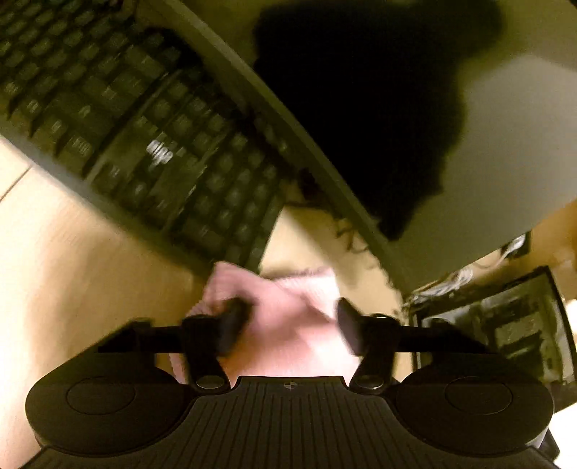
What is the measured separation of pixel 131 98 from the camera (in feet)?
0.47

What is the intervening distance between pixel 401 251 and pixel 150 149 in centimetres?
25.9

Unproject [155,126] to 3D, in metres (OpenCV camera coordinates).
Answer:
(-0.092, -0.077, 0.159)

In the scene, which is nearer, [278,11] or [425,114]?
[278,11]

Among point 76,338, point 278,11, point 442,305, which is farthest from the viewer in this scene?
point 442,305

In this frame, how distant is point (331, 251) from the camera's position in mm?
409

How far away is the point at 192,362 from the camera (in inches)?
2.72

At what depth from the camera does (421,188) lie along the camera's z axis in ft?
0.74

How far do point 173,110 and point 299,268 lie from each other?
220 millimetres

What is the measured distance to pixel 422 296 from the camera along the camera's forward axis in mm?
693

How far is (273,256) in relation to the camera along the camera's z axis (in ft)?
0.94

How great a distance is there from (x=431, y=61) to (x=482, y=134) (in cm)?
8.4

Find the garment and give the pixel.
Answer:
(289, 325)

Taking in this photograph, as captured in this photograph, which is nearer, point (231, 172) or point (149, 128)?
point (149, 128)

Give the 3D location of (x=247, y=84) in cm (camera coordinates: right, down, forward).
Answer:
(-3.0, -11.3, 17.5)

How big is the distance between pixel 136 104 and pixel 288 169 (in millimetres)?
150

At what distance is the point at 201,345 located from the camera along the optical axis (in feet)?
0.26

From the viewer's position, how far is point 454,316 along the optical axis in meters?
0.60
